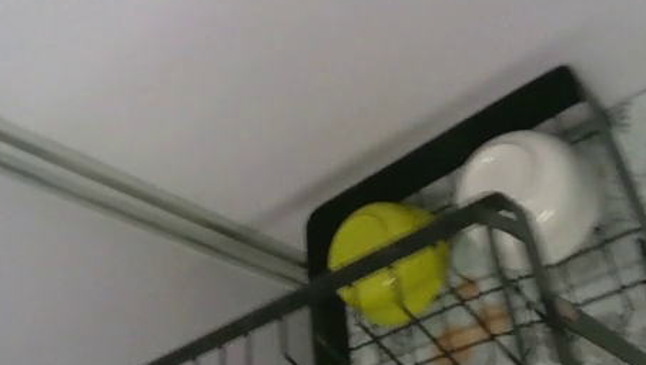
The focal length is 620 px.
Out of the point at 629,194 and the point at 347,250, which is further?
the point at 347,250

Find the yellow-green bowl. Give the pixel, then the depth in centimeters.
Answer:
(401, 292), 51.6 centimeters

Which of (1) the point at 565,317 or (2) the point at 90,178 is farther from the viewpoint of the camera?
(2) the point at 90,178

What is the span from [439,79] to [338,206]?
0.18m

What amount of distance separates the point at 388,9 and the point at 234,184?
9.13 inches

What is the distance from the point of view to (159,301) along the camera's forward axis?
0.54 m

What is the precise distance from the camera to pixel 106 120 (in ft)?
1.58

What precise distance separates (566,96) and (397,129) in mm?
136

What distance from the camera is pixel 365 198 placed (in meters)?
0.59

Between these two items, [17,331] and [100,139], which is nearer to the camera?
[17,331]

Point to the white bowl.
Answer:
(529, 196)

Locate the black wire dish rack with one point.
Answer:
(458, 230)

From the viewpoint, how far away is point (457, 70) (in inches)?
18.23

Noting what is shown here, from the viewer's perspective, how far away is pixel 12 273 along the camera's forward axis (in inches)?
17.69

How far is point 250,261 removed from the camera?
2.076 ft

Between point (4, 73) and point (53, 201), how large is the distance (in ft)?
0.37

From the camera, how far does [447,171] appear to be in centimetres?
56.2

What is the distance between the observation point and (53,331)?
17.88 inches

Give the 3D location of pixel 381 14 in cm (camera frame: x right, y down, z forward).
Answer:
(3.9, -11.2, 41.3)

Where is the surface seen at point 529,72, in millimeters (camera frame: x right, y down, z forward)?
(158, -84, 472)
